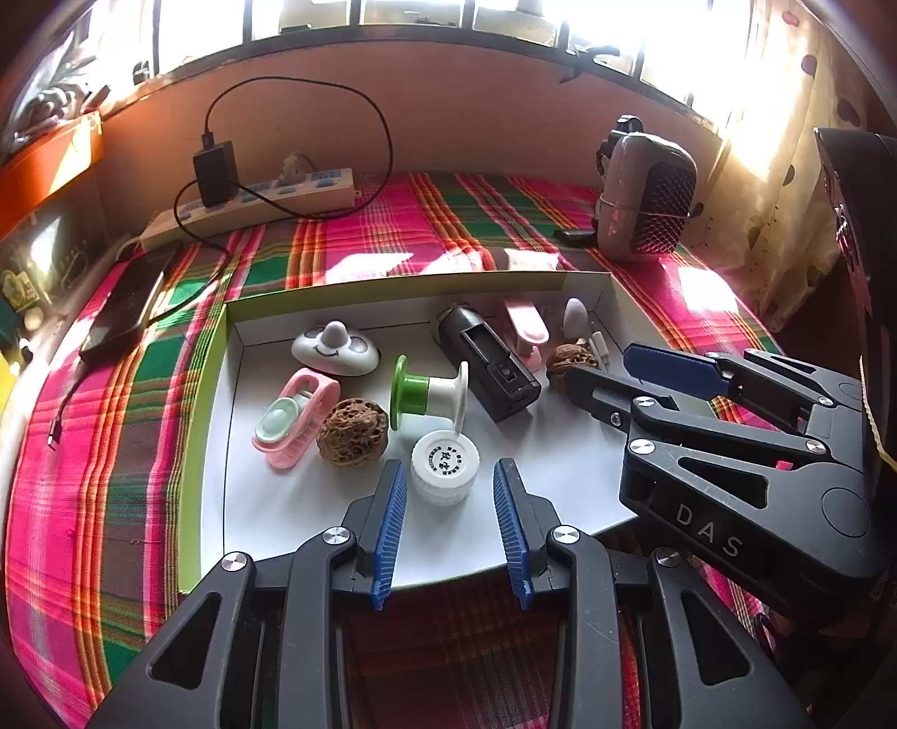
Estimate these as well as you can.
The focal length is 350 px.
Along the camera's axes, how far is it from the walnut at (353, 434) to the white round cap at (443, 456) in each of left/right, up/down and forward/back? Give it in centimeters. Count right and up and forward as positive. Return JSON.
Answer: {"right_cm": 3, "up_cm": -1, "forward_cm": 1}
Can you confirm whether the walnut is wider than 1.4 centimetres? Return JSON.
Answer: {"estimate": true}
